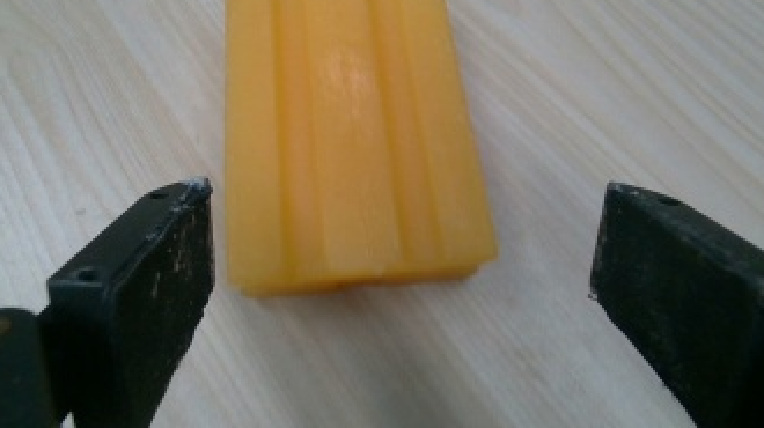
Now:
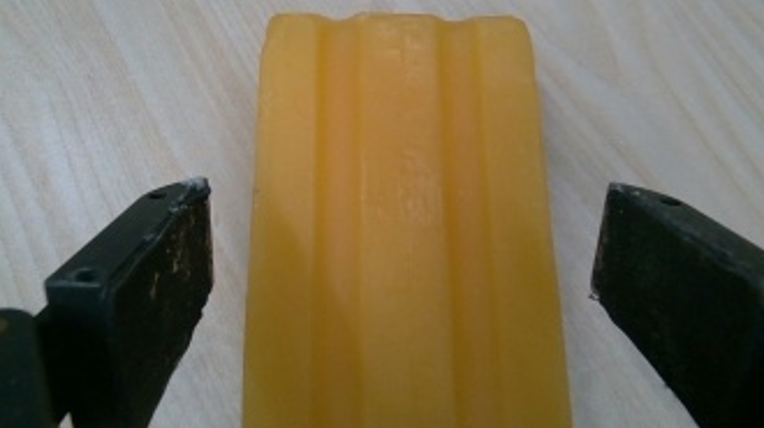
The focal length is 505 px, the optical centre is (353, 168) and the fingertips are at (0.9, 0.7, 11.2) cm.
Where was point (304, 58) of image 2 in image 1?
out of view
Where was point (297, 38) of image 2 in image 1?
out of view
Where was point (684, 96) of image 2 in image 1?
[574, 19]
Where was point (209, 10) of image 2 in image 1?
out of view
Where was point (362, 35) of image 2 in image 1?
out of view
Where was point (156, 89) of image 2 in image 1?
[142, 46]
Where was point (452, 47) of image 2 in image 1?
out of view
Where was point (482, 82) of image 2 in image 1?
[403, 5]
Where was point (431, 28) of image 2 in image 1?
out of view
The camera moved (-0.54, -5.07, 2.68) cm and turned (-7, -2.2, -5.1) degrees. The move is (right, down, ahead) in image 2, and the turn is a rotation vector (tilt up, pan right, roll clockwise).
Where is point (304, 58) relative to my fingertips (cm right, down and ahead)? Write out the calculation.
Same point in image 1: out of view, so can't triangulate
Estimated depth ≈ 12.6 cm
Right of the camera = (x − centre x) × depth / focal length = (304 − 353) × 12.6 / 505 = -1.2 cm
Down from the camera = (y − centre y) × depth / focal length = (58 − 168) × 12.6 / 505 = -2.7 cm
Offset = (right, down, depth) − fingertips = (-1.2, -2.7, 12.6) − (0.9, 0.7, 11.2) = (-2.1, -3.4, 1.4) cm
Between the fingers? no
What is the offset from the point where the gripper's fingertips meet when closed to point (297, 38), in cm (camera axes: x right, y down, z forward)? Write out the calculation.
Same point in image 1: out of view, so can't triangulate
Estimated depth ≈ 12.8 cm
Right of the camera = (x − centre x) × depth / focal length = (297 − 353) × 12.8 / 505 = -1.4 cm
Down from the camera = (y − centre y) × depth / focal length = (38 − 168) × 12.8 / 505 = -3.3 cm
Offset = (right, down, depth) − fingertips = (-1.4, -3.3, 12.8) − (0.9, 0.7, 11.2) = (-2.3, -4.0, 1.6) cm
Between the fingers? no
